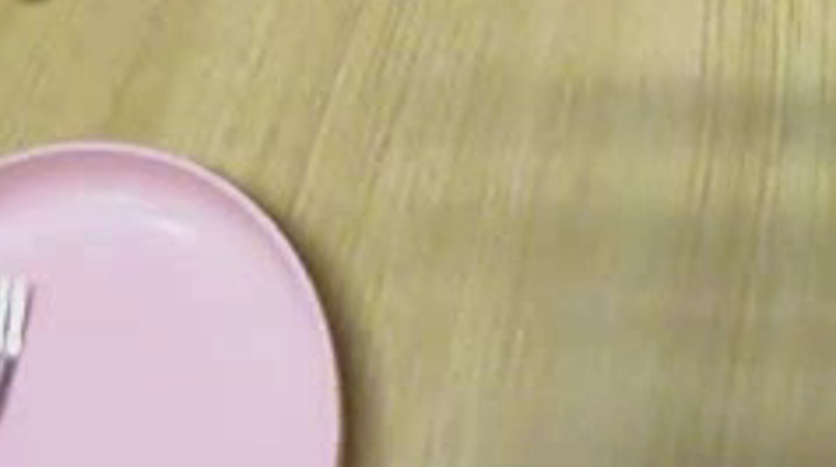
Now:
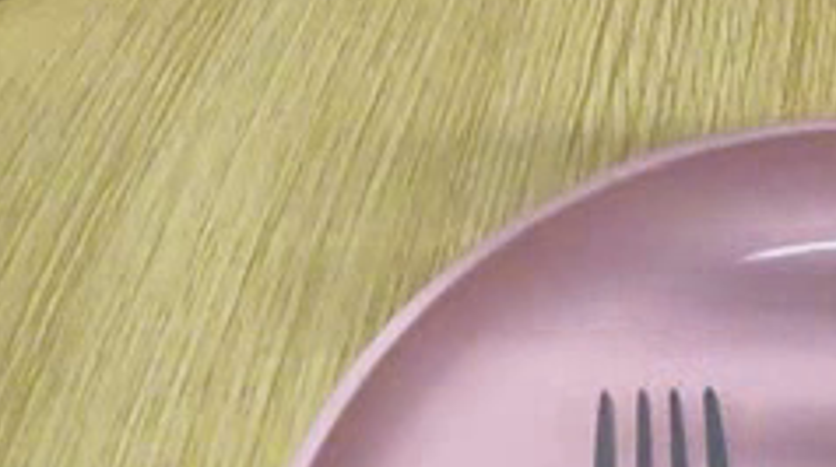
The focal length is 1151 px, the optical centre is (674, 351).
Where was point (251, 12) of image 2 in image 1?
out of view
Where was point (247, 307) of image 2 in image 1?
out of view
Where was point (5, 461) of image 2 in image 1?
out of view
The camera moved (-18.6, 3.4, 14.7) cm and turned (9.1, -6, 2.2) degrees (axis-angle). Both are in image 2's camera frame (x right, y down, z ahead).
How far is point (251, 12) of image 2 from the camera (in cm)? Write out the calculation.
Same point in image 1: out of view, so can't triangulate
Depth ~ 27.2 cm
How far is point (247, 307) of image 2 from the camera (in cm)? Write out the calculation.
Same point in image 1: out of view, so can't triangulate
Depth ~ 22.3 cm
